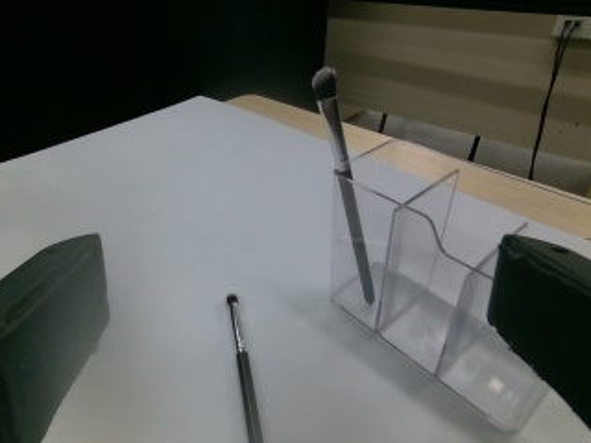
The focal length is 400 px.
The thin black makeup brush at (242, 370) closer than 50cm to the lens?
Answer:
yes
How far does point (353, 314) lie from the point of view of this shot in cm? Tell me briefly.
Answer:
Approximately 26.6cm.
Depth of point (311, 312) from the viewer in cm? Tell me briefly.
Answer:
Roughly 27.1cm from the viewpoint.
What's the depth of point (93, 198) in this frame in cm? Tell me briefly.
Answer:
38.8cm.
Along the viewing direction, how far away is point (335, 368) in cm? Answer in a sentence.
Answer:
It's about 23.7cm away.
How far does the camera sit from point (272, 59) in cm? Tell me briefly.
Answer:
Somewhere near 116.8cm.
